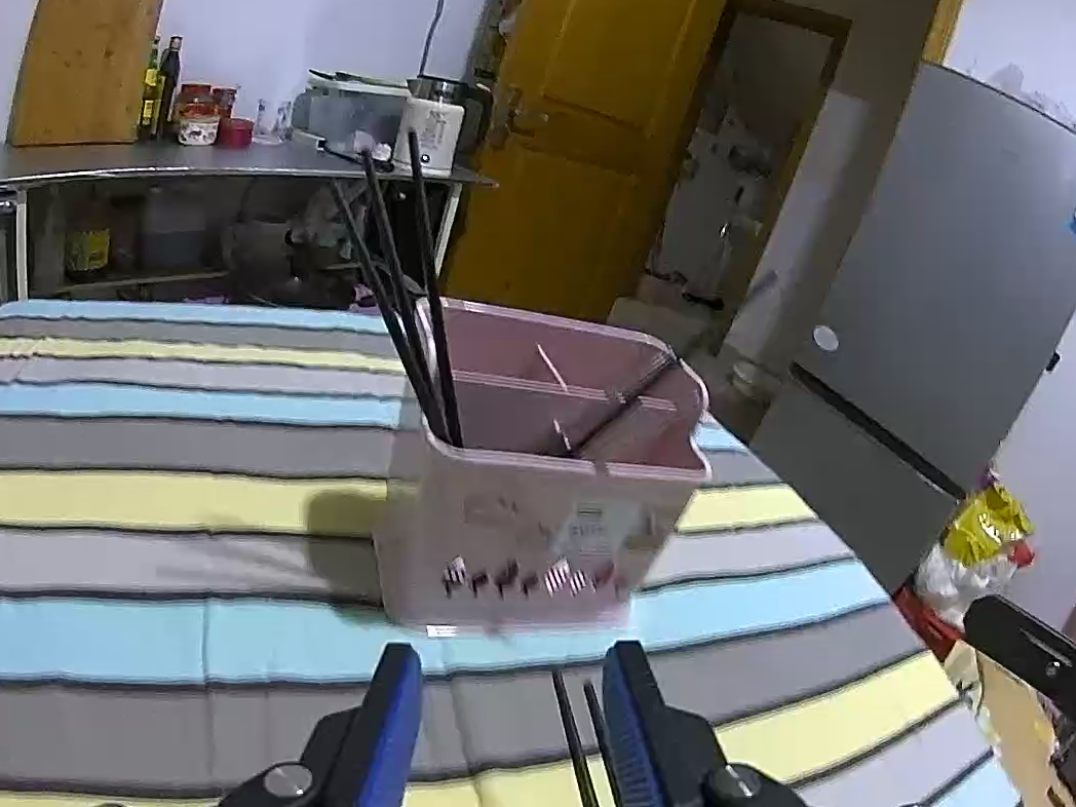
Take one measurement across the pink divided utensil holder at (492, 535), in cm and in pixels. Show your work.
True span ≈ 17.0 cm
Edges: (519, 627), (575, 322)
Span in pixels = sqrt((575 - 519)^2 + (627 - 322)^2) = 310 px
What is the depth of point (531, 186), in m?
1.664
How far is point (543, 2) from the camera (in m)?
1.265
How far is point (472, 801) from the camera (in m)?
0.249
